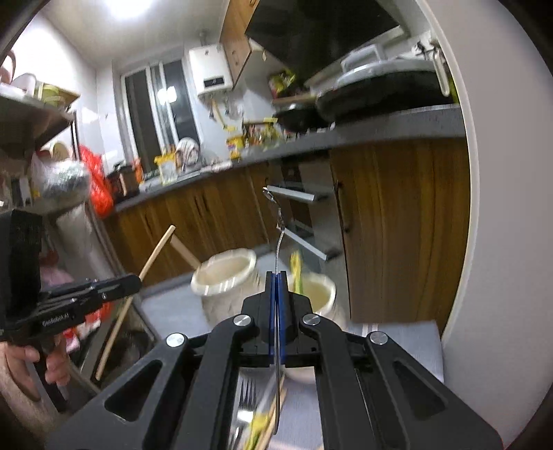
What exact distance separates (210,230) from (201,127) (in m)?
1.06

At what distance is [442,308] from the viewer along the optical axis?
306 mm

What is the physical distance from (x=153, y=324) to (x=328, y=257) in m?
1.21

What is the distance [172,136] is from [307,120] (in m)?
1.49

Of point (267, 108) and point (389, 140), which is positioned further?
point (267, 108)

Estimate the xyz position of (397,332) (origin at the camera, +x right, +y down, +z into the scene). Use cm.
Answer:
(17.5, 15.0, 23.8)

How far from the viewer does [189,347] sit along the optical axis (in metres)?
0.07

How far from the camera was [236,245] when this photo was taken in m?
1.64

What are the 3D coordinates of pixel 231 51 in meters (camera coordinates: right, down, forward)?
(-0.377, -1.536, 1.369)

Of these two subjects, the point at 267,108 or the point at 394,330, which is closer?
the point at 394,330

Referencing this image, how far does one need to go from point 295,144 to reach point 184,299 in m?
1.30

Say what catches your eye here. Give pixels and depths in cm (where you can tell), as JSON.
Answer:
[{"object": "fork", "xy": [245, 391], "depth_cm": 21.9}, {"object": "thin metal utensil", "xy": [279, 239]}, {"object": "white water heater", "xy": [212, 70]}, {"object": "wooden stick", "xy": [185, 252], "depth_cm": 25.0}]

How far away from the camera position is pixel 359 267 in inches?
23.19

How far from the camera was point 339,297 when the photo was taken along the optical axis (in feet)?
2.58

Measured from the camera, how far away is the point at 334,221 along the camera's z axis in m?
0.65

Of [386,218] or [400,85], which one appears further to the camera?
[386,218]

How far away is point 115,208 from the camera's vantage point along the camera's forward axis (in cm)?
122.3

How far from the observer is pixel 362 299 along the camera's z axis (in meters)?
0.62
